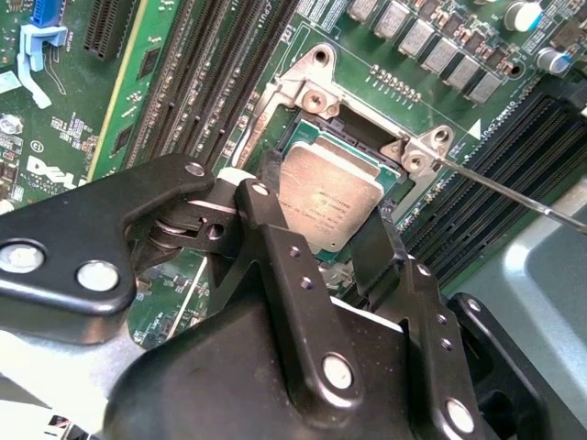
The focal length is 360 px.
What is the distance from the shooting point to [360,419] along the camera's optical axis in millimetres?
63

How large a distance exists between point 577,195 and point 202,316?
0.19 metres

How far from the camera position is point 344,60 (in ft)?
0.42

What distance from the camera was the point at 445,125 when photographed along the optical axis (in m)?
0.14

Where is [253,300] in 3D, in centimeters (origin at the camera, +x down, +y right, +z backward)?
(1.7, -0.8, -7.5)

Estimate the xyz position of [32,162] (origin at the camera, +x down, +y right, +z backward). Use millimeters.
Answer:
(-23, -109, -151)

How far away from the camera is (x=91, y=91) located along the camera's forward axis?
5.31 inches

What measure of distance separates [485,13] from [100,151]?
0.13 meters

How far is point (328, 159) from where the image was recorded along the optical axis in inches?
5.44

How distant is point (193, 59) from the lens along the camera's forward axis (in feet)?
0.41

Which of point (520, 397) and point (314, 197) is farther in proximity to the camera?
point (314, 197)

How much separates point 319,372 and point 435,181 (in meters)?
0.12

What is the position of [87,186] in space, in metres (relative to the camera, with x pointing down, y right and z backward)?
(-0.007, -0.044, -0.077)

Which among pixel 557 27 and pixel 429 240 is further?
pixel 429 240

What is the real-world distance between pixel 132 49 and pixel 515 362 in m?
0.13

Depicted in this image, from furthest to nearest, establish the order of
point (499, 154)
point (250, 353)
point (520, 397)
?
point (499, 154) > point (520, 397) > point (250, 353)

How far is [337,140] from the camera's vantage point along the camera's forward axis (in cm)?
13.7

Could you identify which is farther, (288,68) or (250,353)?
(288,68)

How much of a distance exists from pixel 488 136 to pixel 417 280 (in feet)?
0.23

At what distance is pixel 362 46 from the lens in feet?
0.41

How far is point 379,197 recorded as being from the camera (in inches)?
5.71

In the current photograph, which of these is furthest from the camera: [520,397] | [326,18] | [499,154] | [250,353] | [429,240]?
[429,240]
